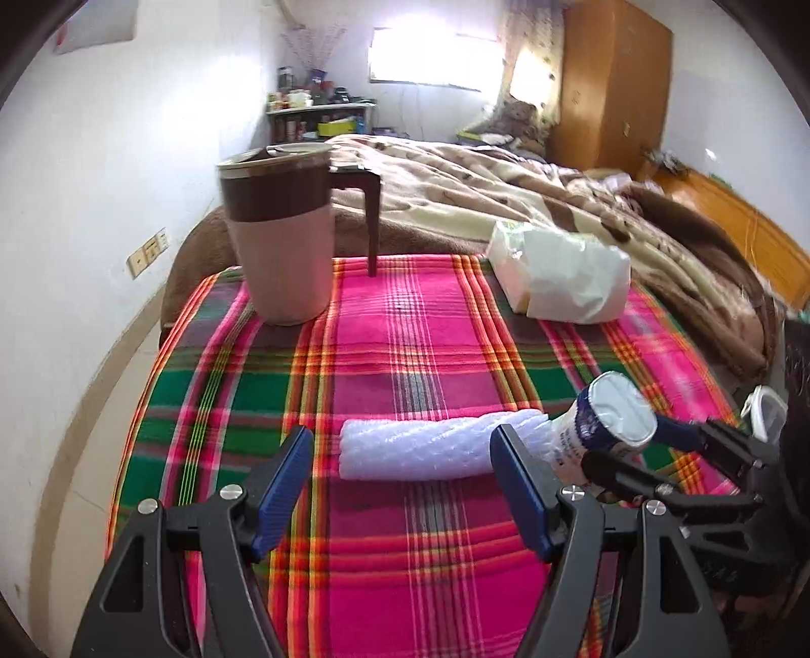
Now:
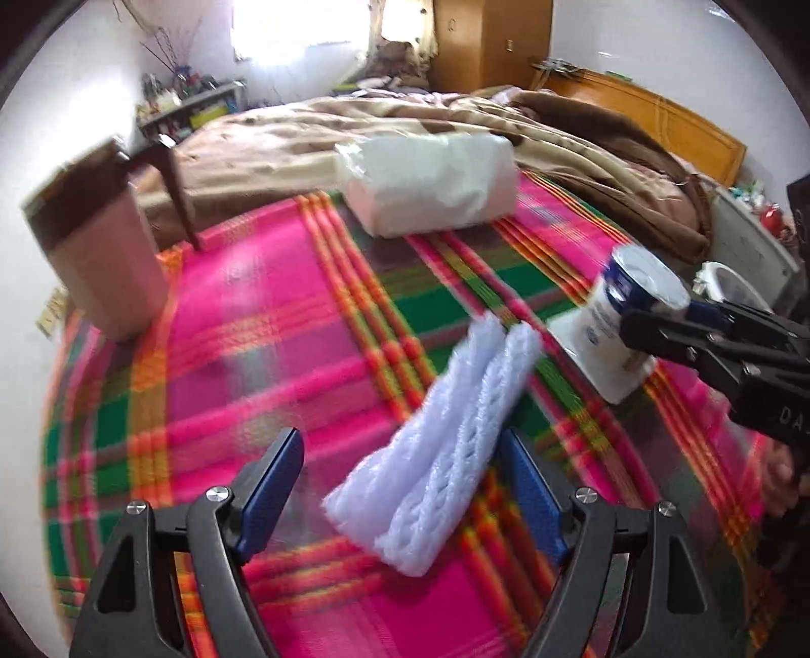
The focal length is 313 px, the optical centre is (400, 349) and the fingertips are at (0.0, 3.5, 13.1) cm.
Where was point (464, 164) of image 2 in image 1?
[593, 271]
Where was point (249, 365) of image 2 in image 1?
[411, 387]
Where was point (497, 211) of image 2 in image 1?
[609, 316]
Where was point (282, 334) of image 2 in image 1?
[439, 369]
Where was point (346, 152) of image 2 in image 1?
[505, 231]
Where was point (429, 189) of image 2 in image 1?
[566, 286]
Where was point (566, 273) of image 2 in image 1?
[647, 379]
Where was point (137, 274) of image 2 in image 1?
[316, 273]
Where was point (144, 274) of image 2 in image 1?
[321, 275]
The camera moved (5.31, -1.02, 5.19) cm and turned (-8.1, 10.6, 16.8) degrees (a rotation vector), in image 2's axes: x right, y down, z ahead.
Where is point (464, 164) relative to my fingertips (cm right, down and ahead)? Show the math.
Same point in image 1: (593, 271)
Lens distortion: too large to triangulate
Estimated depth ≈ 20.6 cm
Right of the camera ≈ 4.9 cm
Down from the camera ≈ -14.2 cm
Offset = (right, down, depth) - fingertips = (4.9, -14.2, 20.6) - (0.0, 3.5, 13.1) = (4.9, -17.7, 7.5) cm
Between the fingers? no
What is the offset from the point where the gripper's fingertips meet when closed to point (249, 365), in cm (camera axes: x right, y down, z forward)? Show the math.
Same point in image 1: (411, 387)
Lens distortion: too large to triangulate
Estimated depth ≈ 15.2 cm
Right of the camera ≈ -8.0 cm
Down from the camera ≈ 0.8 cm
Offset = (right, down, depth) - fingertips = (-8.0, 0.8, 15.2) - (0.0, 3.5, 13.1) = (-8.0, -2.7, 2.1) cm
Between the fingers? no
